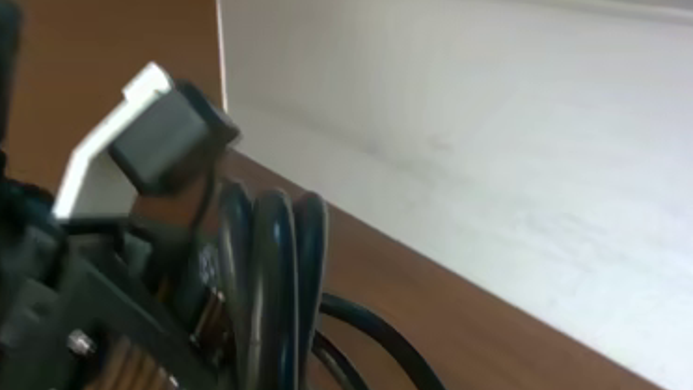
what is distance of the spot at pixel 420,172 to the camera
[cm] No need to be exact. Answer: 83
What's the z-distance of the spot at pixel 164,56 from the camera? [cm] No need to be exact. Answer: 101
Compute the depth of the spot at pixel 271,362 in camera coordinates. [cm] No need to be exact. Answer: 8
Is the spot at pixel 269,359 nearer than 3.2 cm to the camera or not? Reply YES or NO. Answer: NO.
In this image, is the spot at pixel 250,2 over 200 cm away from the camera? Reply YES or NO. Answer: NO.
